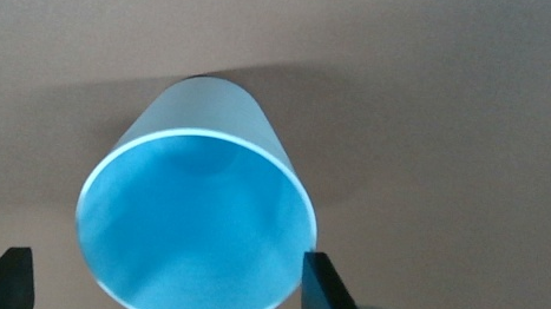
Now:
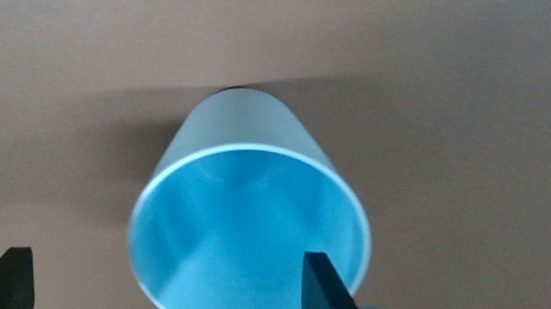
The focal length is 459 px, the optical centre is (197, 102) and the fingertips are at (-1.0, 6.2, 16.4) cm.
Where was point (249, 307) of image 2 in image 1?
[213, 295]
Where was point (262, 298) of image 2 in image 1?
[224, 286]
